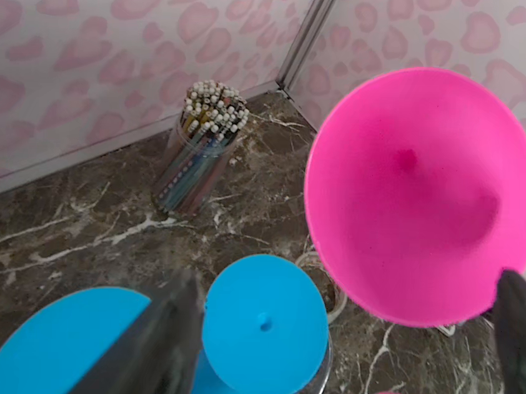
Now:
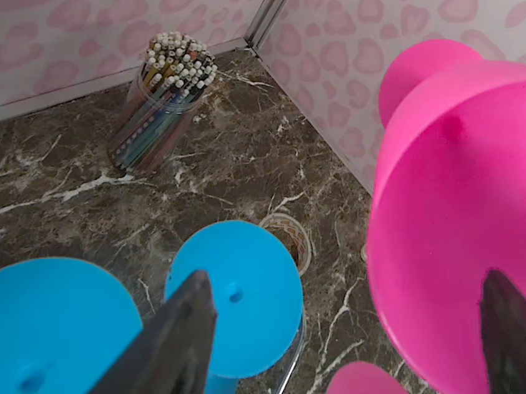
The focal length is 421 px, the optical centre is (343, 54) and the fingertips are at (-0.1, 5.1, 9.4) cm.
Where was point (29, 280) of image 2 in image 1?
[74, 310]
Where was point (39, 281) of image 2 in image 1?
[83, 311]
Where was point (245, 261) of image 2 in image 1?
[273, 292]
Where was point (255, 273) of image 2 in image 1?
[282, 303]
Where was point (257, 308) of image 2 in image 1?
[285, 335]
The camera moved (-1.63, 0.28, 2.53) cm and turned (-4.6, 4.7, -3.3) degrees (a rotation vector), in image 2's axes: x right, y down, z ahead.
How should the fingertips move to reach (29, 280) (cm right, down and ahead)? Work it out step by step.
In image 1: (74, 310)
Lens distortion: small, but non-square pixels can throw off triangulation
Depth ≈ 16.6 cm
Right of the camera ≈ -12.4 cm
Down from the camera ≈ 8.4 cm
Offset = (right, down, depth) − fingertips = (-12.4, 8.4, 16.6) − (-0.1, 5.1, 9.4) = (-12.3, 3.3, 7.2) cm
Between the fingers? no
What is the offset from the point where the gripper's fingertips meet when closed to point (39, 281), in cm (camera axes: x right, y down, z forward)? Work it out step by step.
In image 1: (83, 311)
Lens distortion: small, but non-square pixels can throw off triangulation
Depth ≈ 16.8 cm
Right of the camera ≈ -12.1 cm
Down from the camera ≈ 8.5 cm
Offset = (right, down, depth) − fingertips = (-12.1, 8.5, 16.8) − (-0.1, 5.1, 9.4) = (-12.0, 3.4, 7.4) cm
Between the fingers? no
